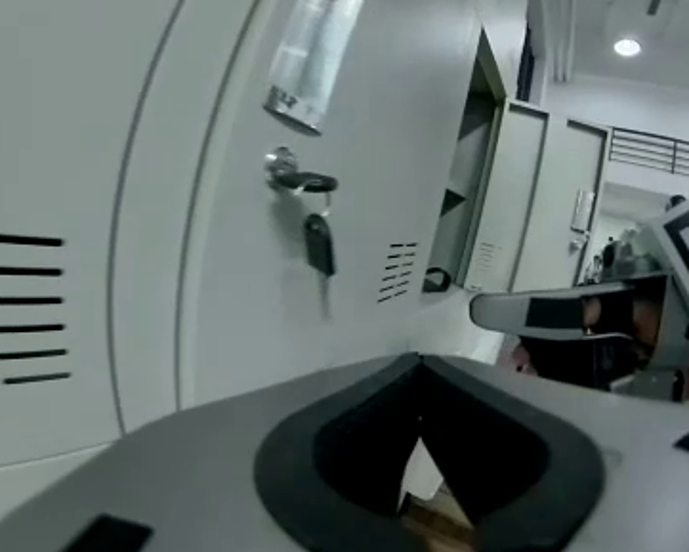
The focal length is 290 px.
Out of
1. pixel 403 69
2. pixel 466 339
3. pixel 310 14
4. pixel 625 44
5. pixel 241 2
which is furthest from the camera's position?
pixel 625 44

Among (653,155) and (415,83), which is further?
(653,155)

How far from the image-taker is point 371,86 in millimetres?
169

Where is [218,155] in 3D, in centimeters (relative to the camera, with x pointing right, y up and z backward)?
(-5.8, 5.1, -12.1)

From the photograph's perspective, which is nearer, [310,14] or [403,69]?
[310,14]

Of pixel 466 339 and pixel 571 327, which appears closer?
pixel 571 327

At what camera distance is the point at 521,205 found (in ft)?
1.69

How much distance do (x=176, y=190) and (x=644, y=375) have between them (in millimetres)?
271

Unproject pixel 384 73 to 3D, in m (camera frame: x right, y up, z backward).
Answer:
(0.023, 0.143, -0.172)

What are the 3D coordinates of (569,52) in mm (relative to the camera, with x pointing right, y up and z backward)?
(4541, 4572, -3628)

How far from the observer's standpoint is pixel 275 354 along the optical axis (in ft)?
0.66

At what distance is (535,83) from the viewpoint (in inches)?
166.18

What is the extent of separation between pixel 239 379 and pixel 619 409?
7.43 inches

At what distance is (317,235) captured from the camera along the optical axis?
181 mm

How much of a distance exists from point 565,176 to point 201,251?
0.65 m

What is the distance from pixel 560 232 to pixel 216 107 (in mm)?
637

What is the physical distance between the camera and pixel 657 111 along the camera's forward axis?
9.049 feet

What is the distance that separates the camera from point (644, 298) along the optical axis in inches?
4.77

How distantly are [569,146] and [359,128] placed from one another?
55.8 centimetres

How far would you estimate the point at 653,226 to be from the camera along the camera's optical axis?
10.8cm

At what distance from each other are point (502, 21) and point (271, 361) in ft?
1.91

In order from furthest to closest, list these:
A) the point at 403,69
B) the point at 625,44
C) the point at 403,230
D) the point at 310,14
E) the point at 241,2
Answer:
the point at 625,44 → the point at 403,230 → the point at 403,69 → the point at 310,14 → the point at 241,2

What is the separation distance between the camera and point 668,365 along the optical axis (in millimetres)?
105
